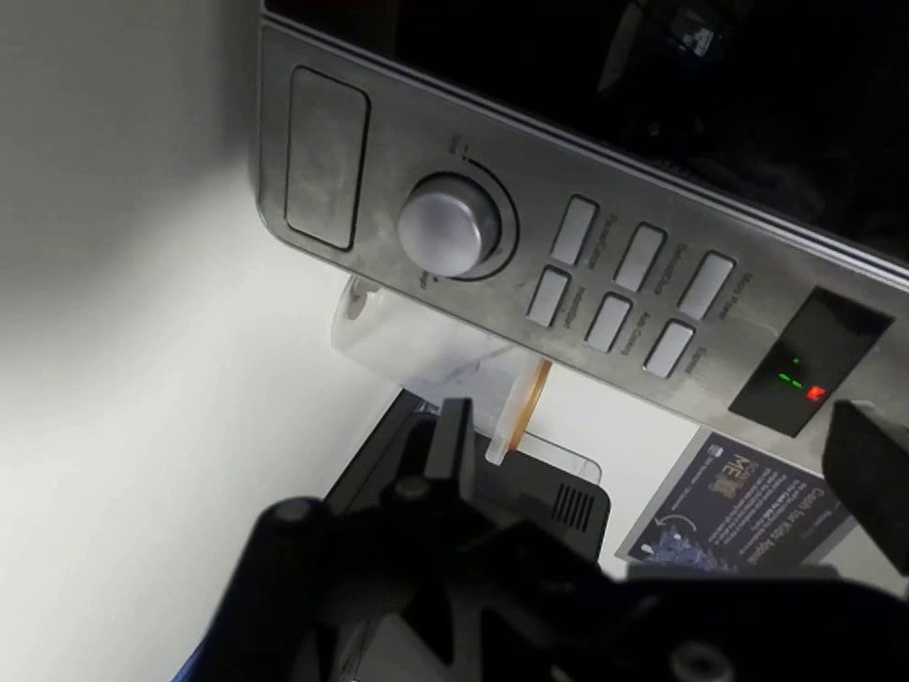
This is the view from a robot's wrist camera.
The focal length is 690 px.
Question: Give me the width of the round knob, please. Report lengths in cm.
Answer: 3.0 cm

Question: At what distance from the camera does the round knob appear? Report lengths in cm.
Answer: 21.4 cm

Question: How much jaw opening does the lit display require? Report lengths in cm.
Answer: 2.4 cm

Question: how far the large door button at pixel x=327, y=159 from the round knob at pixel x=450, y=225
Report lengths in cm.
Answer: 5.0 cm

